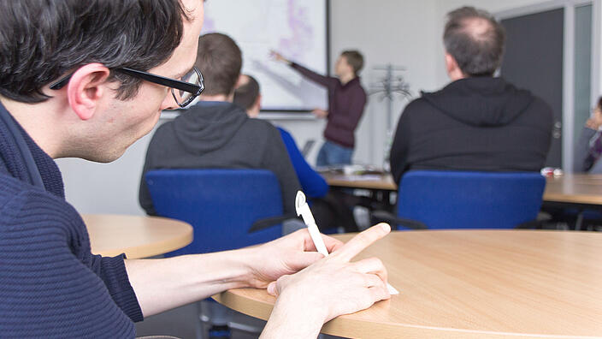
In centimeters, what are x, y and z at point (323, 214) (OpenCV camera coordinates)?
(13, 25, 315)

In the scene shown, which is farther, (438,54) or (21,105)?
(438,54)

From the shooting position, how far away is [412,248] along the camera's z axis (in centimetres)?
118

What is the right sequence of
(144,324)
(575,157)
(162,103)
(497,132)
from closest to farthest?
(162,103) < (497,132) < (144,324) < (575,157)

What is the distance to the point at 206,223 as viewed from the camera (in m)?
2.10

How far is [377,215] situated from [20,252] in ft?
6.48

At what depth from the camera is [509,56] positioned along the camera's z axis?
6.61 m

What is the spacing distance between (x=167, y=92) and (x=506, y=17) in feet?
21.6

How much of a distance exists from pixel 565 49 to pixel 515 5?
829 millimetres

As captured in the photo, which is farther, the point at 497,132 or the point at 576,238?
the point at 497,132

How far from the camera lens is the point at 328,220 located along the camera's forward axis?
10.5ft

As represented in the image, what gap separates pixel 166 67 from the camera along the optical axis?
0.71 metres

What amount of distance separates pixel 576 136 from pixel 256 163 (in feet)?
16.0

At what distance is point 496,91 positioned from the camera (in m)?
2.18

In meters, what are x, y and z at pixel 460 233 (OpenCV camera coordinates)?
(0.40, 0.16, 1.39)

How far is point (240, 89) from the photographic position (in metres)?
2.97

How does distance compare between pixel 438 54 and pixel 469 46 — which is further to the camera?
pixel 438 54

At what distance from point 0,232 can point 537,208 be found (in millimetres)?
1944

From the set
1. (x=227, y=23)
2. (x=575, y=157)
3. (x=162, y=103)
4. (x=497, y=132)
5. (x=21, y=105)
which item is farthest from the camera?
(x=227, y=23)

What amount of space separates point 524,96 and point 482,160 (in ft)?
1.01

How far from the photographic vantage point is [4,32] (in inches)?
22.7

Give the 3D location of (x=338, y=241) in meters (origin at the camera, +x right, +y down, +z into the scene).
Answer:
(0.07, 0.13, 1.01)

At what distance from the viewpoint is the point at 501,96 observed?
215cm
